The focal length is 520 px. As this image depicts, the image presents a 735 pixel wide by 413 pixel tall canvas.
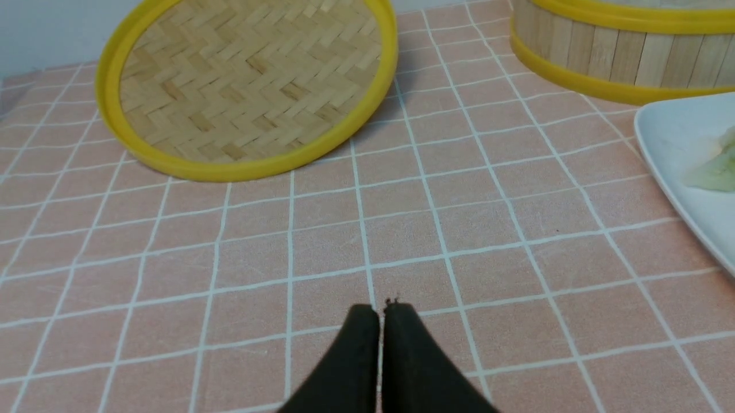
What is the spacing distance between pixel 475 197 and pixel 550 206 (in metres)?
0.05

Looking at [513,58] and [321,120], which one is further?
[513,58]

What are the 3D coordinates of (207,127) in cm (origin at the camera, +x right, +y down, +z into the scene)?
(-13.3, -7.0, 42.5)

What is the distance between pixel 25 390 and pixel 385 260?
205 millimetres

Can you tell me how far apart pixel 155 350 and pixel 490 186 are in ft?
0.75

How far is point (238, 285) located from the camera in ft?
1.02

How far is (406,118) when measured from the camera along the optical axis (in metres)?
0.43

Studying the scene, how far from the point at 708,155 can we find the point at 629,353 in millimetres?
167

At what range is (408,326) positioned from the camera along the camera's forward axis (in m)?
0.10

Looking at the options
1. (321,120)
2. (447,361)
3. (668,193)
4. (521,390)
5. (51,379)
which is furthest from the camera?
(321,120)

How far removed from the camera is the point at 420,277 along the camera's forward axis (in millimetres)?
299

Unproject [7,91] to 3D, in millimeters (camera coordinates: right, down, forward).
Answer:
(-385, -129, 550)

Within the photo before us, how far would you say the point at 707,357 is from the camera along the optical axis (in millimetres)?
244

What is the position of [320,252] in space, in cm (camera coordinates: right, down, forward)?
(-3.1, 2.4, 32.4)

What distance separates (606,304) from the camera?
0.27 meters

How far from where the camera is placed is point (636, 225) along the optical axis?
31.0cm

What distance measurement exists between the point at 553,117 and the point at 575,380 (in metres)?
0.22

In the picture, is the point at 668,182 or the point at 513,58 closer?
the point at 668,182

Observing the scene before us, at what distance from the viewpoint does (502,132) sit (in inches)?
15.57

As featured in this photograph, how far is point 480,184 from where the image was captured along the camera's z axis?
13.94 inches

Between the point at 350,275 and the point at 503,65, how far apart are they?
0.27 m

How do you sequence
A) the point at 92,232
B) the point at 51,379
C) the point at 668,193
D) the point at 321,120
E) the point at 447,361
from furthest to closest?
1. the point at 321,120
2. the point at 92,232
3. the point at 668,193
4. the point at 51,379
5. the point at 447,361

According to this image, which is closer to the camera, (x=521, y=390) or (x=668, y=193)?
(x=521, y=390)
